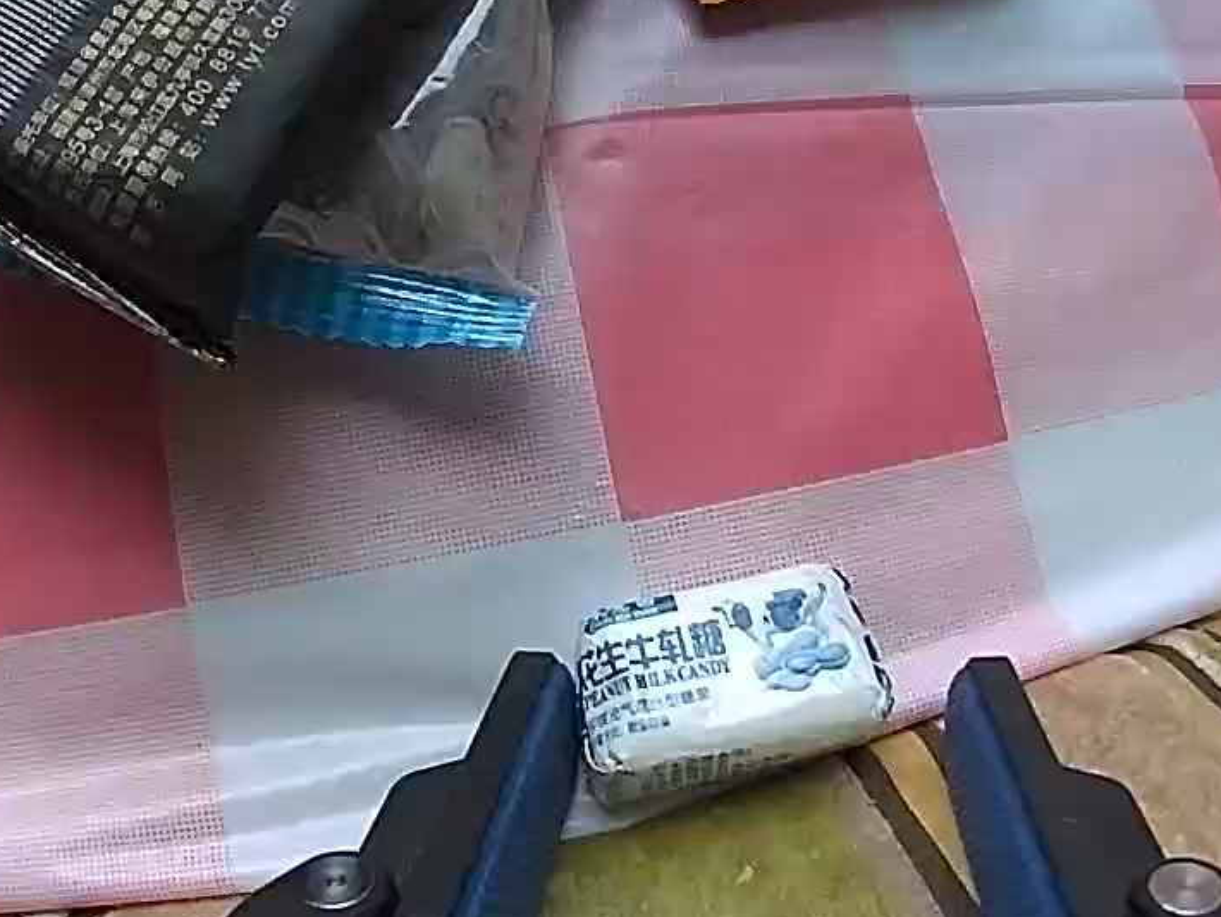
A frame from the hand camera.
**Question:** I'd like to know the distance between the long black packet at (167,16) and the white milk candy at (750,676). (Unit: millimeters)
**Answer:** Around 98 mm.

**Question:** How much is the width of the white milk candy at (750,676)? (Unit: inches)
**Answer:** I'd say 0.9 in.

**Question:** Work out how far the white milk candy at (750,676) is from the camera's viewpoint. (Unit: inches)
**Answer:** Its depth is about 4.5 in.

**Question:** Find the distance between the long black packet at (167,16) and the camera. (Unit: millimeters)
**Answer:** That's 97 mm.

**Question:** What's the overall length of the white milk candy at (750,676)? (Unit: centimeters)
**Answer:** I'd guess 3.4 cm.

